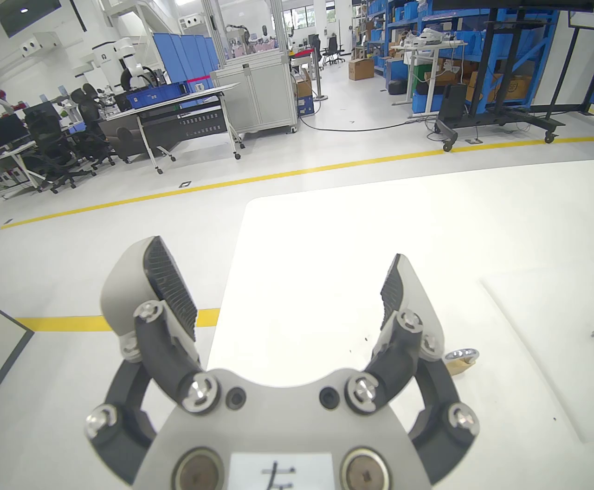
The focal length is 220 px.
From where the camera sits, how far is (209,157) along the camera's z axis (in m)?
2.987

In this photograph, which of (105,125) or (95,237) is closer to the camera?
(95,237)

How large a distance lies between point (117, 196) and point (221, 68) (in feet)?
7.066

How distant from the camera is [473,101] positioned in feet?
6.424

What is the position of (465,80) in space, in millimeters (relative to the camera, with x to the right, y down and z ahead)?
(1928, -1803, 2244)

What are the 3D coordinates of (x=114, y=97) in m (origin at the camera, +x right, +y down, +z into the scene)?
(-2.734, -2.318, 3.256)

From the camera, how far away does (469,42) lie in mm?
2086

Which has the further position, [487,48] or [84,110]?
[84,110]

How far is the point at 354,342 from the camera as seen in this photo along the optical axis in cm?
27.6

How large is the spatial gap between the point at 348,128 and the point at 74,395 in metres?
3.499

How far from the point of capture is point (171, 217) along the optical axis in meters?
2.073

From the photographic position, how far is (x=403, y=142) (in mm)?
2319

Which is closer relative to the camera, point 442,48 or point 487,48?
point 487,48

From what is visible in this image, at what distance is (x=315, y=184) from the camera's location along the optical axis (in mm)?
2048

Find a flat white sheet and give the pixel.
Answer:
[557,353]

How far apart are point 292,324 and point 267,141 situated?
10.377 feet

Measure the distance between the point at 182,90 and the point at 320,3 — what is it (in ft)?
17.278

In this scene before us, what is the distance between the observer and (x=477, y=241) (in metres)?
0.347
